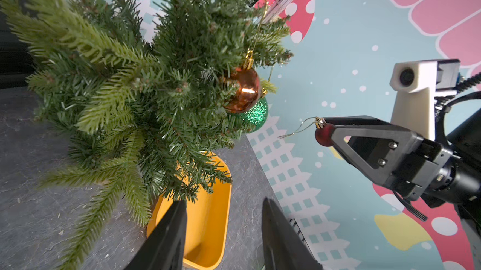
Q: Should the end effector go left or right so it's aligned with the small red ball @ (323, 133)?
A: Right.
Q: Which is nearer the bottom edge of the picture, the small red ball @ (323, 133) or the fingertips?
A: The fingertips.
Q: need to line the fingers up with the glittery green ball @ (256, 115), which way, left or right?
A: Right.
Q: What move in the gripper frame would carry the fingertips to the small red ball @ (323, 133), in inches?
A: Right: 5.0 in, down: 0.9 in, forward: 5.3 in.
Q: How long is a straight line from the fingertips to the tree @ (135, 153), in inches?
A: About 6.5 in.
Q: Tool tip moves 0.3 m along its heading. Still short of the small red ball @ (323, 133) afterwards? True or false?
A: False.
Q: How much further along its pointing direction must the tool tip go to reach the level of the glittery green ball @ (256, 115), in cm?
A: About 13.8 cm.
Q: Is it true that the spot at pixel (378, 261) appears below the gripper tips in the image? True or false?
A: True.
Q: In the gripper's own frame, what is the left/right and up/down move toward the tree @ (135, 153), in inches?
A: Left: 4.1 in, down: 1.7 in.
